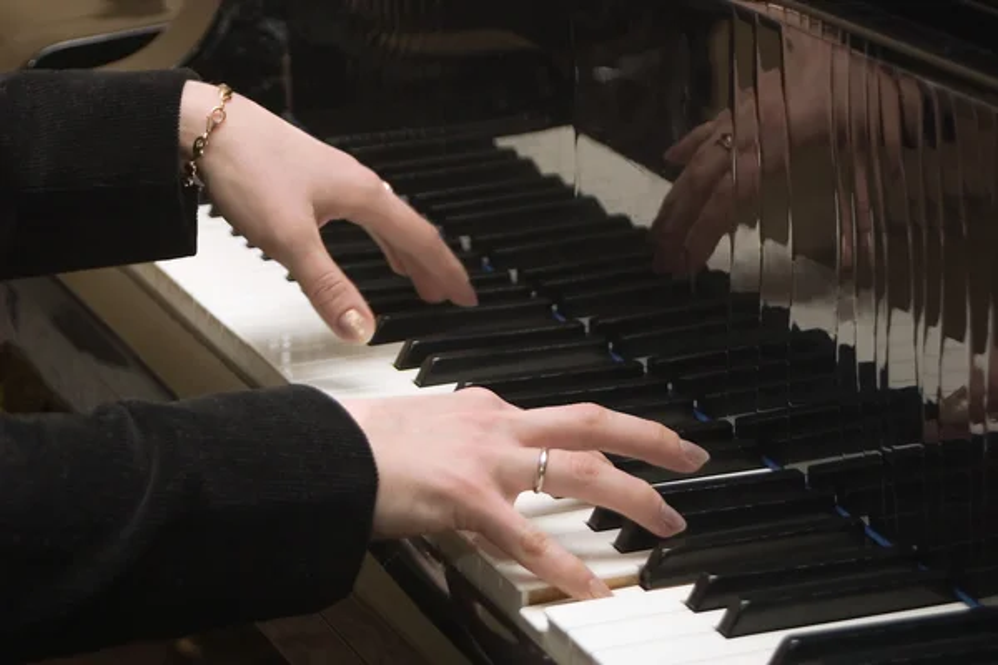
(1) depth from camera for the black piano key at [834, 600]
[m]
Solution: 0.909 meters
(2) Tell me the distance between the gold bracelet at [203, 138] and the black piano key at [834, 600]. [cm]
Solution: 39.4 centimeters
